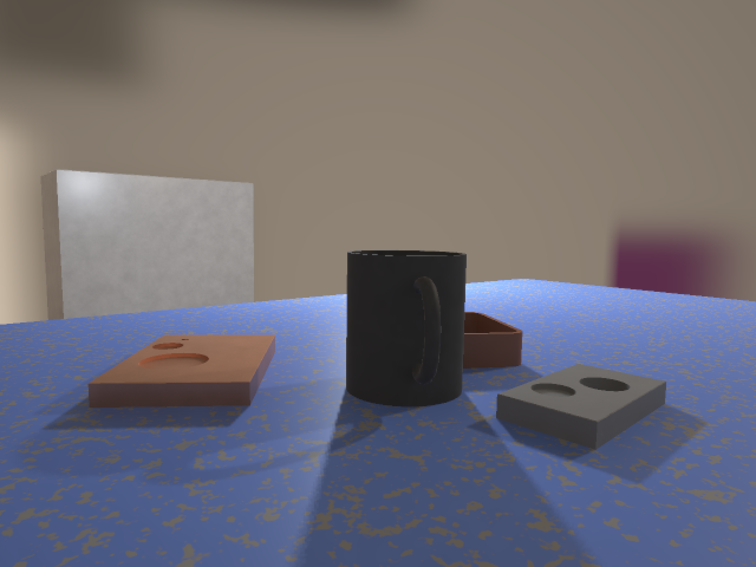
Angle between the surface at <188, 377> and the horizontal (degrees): 1
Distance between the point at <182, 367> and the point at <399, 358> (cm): 16.7
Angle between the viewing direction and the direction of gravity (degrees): 84
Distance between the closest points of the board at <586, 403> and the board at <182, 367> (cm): 16.3
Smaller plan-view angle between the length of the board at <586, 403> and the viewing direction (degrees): 46
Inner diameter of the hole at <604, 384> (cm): 3.2
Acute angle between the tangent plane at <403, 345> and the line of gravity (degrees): 0
